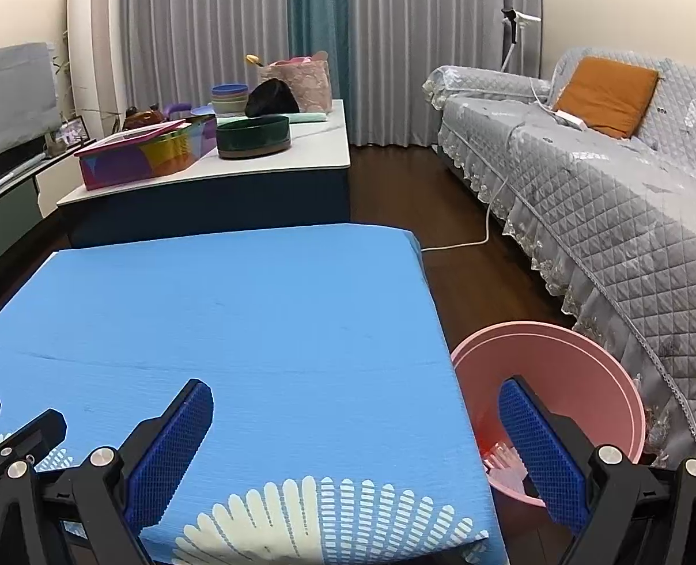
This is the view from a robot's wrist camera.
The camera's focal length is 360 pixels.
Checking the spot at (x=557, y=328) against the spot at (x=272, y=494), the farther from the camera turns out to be the spot at (x=557, y=328).
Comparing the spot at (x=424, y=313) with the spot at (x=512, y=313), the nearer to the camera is the spot at (x=424, y=313).
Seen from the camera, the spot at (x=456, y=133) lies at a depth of 57.8 in.
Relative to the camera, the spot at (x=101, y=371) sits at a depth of 12.4 in.
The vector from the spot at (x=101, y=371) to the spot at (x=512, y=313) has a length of 35.2 in.
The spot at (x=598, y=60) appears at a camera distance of 42.6 in.
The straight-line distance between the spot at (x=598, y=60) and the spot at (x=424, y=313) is 65.4 in.
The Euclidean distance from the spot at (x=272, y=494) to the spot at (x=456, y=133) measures 63.1 in.
